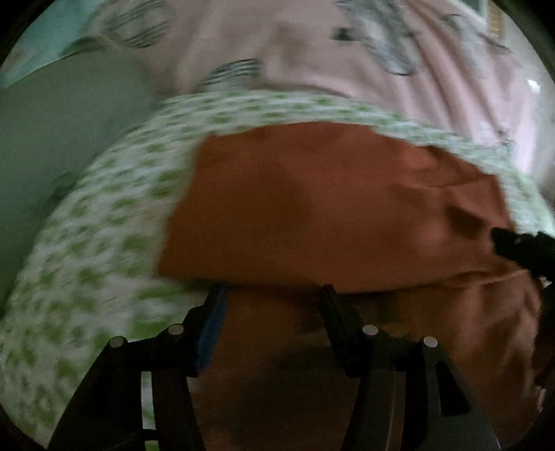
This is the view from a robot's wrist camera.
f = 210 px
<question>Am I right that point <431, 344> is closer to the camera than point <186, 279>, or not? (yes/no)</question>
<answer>Yes</answer>
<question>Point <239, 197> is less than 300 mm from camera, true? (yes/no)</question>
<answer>Yes</answer>
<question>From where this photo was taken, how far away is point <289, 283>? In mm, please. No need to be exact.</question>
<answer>143 mm</answer>
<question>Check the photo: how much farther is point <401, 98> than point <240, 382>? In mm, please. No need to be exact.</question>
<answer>215 mm</answer>
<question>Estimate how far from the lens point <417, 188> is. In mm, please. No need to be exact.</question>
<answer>217 mm</answer>
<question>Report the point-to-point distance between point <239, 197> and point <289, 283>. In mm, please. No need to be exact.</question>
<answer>89 mm</answer>
